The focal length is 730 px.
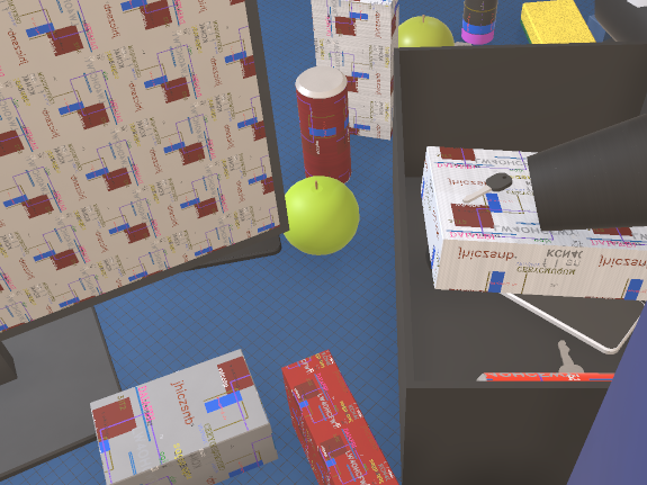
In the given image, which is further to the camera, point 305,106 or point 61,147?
point 305,106

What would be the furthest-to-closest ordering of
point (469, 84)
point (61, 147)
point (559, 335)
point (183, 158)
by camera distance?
point (469, 84)
point (559, 335)
point (183, 158)
point (61, 147)

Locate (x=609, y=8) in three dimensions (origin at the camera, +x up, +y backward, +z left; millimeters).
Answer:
(274, -857, -335)

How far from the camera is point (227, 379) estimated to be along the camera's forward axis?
0.602m

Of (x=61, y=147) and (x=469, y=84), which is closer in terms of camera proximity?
(x=61, y=147)

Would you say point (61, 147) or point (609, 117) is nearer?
point (61, 147)

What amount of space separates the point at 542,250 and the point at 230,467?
0.311 m

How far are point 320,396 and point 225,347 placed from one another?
0.175 metres

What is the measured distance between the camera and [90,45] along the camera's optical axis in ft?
1.592

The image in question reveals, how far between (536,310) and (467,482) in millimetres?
199

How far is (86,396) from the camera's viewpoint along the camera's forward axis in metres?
0.660

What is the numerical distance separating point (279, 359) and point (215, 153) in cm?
20.9

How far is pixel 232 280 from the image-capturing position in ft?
2.471

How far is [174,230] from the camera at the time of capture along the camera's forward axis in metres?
0.626

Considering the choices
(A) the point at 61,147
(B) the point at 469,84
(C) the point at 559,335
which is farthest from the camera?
(B) the point at 469,84

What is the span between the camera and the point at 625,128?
21.96 inches

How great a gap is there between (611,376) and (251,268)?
363mm

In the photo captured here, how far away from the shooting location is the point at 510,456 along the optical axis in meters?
0.527

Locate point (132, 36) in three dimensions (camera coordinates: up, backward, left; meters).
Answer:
(0.137, -0.494, 0.128)

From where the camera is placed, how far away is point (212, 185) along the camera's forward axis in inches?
24.05

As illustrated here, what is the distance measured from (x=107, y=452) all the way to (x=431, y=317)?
31.5 cm

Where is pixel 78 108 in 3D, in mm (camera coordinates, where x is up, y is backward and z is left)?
(92, -512, 169)

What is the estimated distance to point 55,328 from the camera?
714 millimetres
